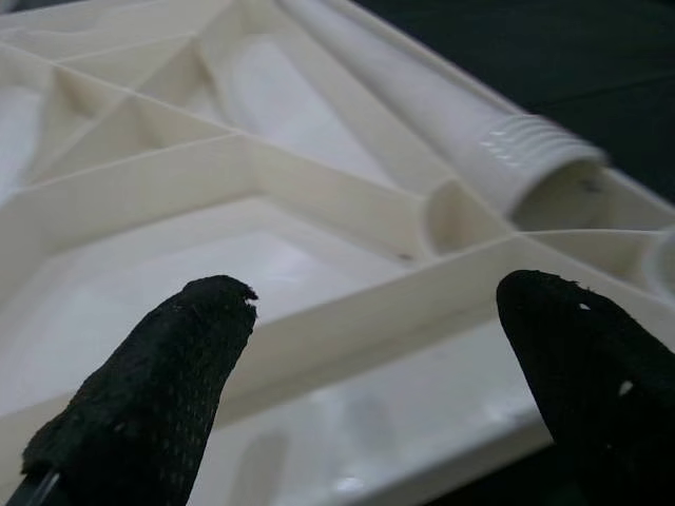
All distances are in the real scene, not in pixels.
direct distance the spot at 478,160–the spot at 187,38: 0.226 m.
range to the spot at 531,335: 0.089 m.
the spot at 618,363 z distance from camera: 0.064 m.
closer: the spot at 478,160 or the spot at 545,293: The spot at 545,293.
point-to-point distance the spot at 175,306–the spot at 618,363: 0.072 m.
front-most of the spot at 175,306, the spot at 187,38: The spot at 175,306.
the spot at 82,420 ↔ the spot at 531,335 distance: 0.080 m.
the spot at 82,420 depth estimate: 0.055 m.
